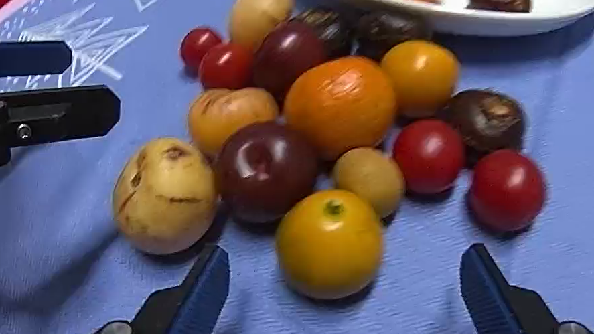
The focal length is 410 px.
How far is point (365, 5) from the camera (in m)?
0.23
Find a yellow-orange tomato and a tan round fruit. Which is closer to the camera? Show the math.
Yellow-orange tomato: pixel (422, 70), depth: about 18.1 cm
Tan round fruit: pixel (165, 197), depth: about 13.5 cm
Compare the depths: 13.5 < 18.1
Answer: tan round fruit
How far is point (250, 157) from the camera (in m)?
0.15
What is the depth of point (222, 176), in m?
0.15
